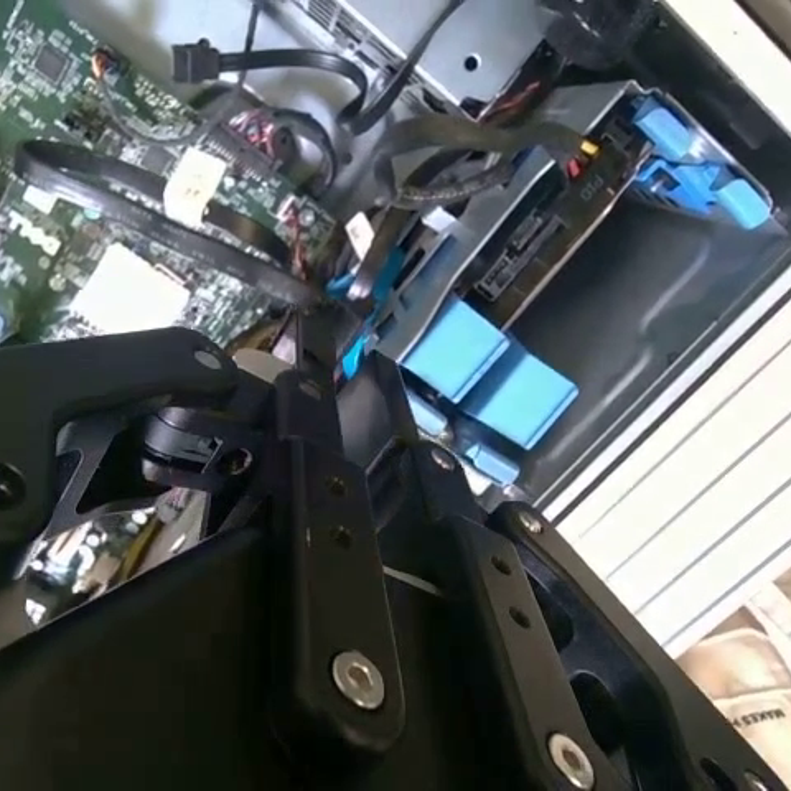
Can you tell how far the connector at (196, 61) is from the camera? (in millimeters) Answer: 259
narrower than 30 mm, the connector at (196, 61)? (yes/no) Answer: Yes.
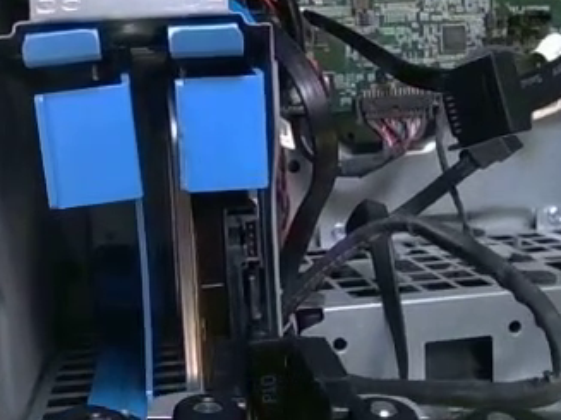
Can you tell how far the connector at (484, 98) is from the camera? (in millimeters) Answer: 115
